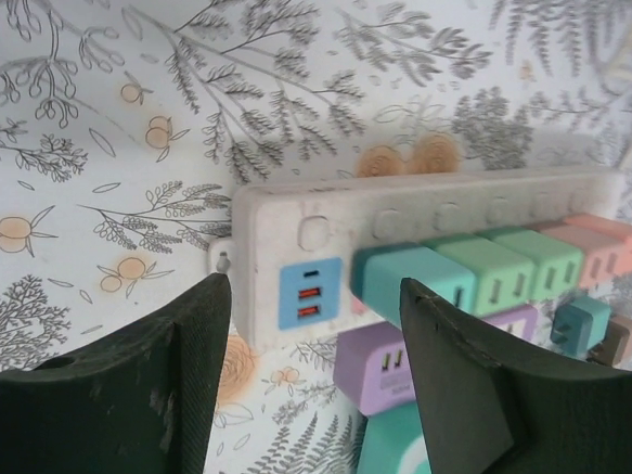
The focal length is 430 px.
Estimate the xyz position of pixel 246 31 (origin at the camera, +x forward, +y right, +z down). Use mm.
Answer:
(184, -30, -90)

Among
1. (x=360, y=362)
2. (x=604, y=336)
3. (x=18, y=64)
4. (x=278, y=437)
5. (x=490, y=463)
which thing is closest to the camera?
(x=490, y=463)

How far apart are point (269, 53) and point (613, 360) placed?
1.487 feet

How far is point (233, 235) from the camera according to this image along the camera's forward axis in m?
0.20

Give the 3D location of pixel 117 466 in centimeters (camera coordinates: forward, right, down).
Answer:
(7.2, -3.4, 3.9)

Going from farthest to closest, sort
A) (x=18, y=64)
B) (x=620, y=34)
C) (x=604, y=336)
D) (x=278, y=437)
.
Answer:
(x=604, y=336) > (x=620, y=34) > (x=278, y=437) > (x=18, y=64)

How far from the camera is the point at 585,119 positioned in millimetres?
324

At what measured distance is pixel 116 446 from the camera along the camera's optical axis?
0.07 m

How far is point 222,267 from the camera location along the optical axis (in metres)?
0.21

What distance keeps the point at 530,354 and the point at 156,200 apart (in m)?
0.16

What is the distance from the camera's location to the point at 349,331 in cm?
26.1

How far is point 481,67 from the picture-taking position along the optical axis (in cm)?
25.6

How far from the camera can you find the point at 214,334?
0.409 feet

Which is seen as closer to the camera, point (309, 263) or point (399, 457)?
point (309, 263)

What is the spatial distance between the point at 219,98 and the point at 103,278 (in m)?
0.10

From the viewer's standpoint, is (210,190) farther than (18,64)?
Yes

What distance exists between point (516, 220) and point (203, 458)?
0.23 m

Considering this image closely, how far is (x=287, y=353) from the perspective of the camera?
253 mm

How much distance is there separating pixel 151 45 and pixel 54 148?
0.06m

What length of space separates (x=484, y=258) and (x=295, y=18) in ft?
0.48

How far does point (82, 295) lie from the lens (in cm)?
18.6

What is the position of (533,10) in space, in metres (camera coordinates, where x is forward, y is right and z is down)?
(0.262, 0.136, -0.142)

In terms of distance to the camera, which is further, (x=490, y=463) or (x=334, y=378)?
(x=334, y=378)
